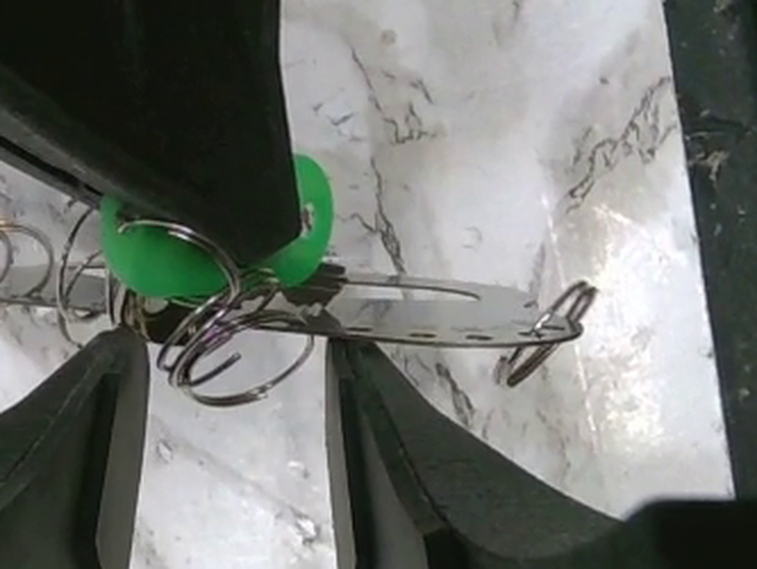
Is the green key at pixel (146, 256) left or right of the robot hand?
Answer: Left, as far as I can tell.
